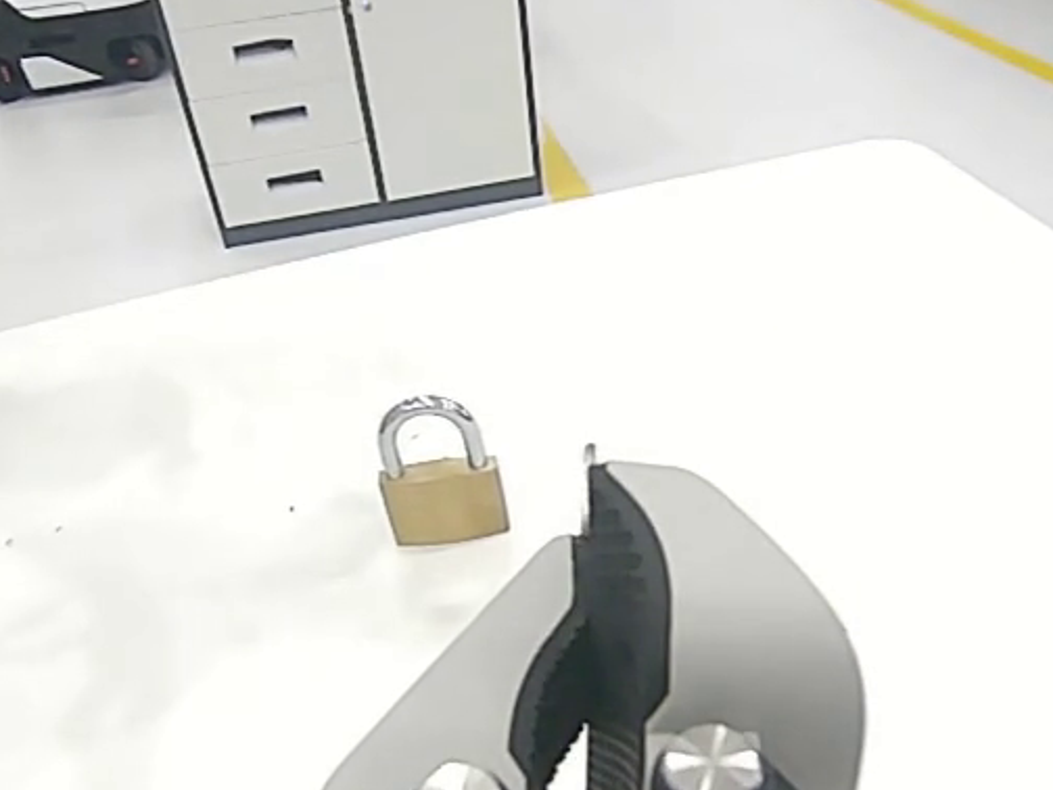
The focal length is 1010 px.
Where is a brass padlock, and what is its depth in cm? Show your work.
Pixel: (437, 500)
Edge pixels: (381, 484), (486, 458)
Size in the image = sqrt((486 - 381)**2 + (484 - 458)**2) = 108 px
Physical size ~ 4.0 cm
Distance from the camera = focal length * physical size / size in the image = 1010 * 4.0 / 108 = 37.4 cm
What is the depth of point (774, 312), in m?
0.483
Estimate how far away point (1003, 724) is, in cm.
29.5
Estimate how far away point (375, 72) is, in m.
2.066
